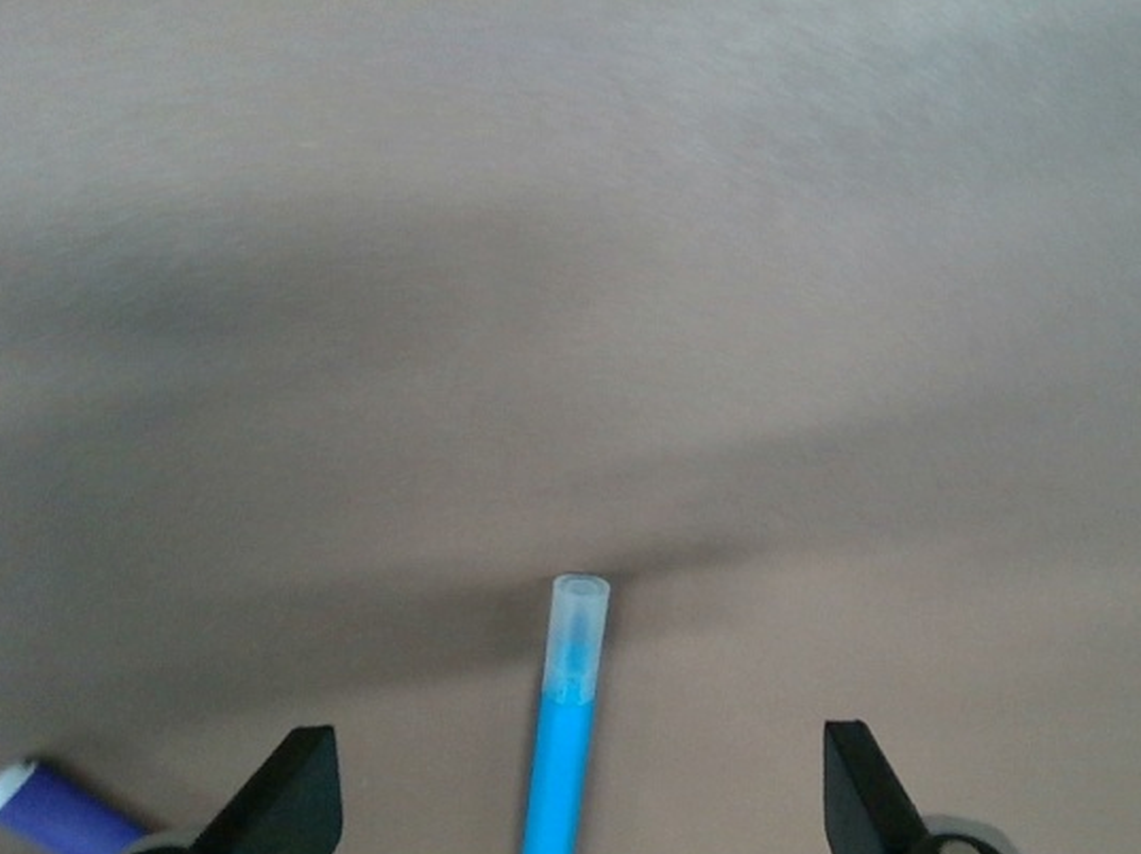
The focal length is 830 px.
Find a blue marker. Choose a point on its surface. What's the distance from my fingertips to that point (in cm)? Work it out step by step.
Where the fingertips would meet: at (581, 738), depth ≈ 16.4 cm
Blue marker: at (581, 595), depth ≈ 22.4 cm
Ahead = object depth - fingertip depth = 22.4 - 16.4 = 6.0 cm
Right of the fingertips ≈ -0.4 cm
Down from the fingertips ≈ -1.7 cm
Straight-line distance = √(ahead² + right² + down²) = √(6.0² + (-0.4)² + (-1.7)²) = 6.2 cm
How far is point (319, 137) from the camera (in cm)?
18.7
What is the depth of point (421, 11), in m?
0.181
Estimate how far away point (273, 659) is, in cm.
22.9
